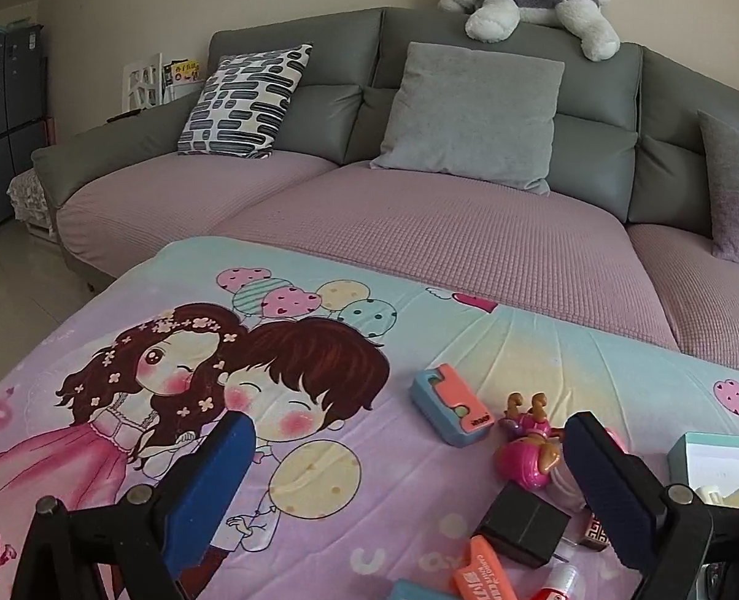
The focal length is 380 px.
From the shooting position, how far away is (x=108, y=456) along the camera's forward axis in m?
0.23

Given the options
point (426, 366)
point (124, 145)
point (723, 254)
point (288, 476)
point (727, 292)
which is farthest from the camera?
point (124, 145)

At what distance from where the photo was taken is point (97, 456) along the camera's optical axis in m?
0.23

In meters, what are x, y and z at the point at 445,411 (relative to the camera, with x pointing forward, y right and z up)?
(0.267, 0.056, -0.083)

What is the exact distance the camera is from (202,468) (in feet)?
0.26

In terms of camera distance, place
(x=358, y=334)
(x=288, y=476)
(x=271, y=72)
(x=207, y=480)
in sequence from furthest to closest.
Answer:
(x=271, y=72)
(x=358, y=334)
(x=288, y=476)
(x=207, y=480)

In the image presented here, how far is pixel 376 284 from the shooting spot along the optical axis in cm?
43.8

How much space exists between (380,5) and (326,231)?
1018 mm

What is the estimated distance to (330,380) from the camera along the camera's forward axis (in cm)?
31.1

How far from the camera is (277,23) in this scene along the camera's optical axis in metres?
1.09

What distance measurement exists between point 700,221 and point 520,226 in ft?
1.84

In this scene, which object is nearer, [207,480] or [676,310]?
[207,480]

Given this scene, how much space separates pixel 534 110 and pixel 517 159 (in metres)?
0.15

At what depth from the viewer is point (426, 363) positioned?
12.93 inches

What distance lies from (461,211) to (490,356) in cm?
35.8

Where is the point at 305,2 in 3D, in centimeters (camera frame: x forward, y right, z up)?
(108.7, -27.5, 112.2)

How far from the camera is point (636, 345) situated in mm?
348

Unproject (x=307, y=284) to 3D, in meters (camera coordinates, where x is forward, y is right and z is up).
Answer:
(0.430, -0.071, 0.018)

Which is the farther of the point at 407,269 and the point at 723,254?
the point at 723,254

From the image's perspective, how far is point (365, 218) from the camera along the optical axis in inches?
23.94

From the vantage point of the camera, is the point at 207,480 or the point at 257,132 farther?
the point at 257,132

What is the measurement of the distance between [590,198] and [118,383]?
98.7 cm

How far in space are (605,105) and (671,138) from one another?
20.8cm
